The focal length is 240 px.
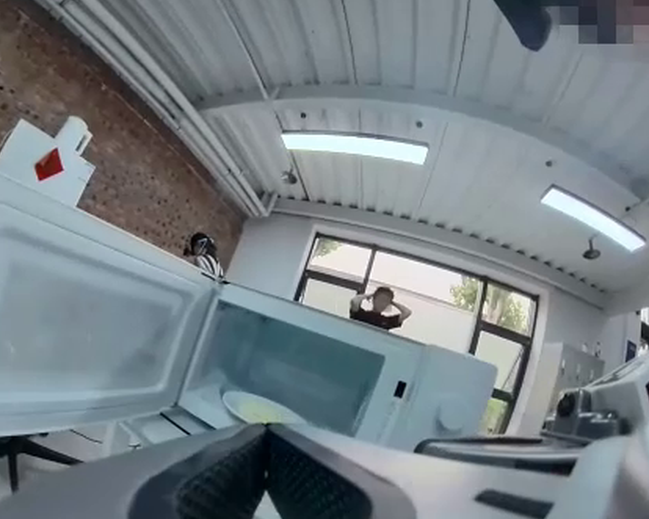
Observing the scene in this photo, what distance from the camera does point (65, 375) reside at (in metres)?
0.124

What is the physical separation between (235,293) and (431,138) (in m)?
2.180

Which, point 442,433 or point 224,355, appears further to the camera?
point 224,355

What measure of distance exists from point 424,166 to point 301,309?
93.26 inches

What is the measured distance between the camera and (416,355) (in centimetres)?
27.8

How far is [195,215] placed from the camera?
2399 millimetres

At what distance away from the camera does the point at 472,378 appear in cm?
24.5

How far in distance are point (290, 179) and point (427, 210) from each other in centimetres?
161.2

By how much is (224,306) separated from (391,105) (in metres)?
1.796

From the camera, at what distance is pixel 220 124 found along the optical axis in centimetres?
224.0

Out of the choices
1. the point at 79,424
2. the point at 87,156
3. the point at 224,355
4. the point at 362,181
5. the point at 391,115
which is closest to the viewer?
the point at 79,424

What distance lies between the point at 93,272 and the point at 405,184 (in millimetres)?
2743

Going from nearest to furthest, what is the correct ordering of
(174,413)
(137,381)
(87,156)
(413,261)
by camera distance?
(137,381) < (174,413) < (87,156) < (413,261)

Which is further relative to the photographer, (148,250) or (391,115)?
(391,115)

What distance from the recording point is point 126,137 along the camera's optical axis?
1453 millimetres

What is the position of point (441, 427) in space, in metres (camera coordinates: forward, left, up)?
(0.227, -0.145, -0.181)

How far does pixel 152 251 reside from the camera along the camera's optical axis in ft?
0.730

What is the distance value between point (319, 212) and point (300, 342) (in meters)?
2.828

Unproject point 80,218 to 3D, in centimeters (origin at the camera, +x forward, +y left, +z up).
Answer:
(14.0, 20.6, 4.8)

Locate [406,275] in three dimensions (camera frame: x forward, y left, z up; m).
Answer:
(3.195, -1.093, -0.187)

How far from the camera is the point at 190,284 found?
11.32 inches

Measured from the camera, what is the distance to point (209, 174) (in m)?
2.526
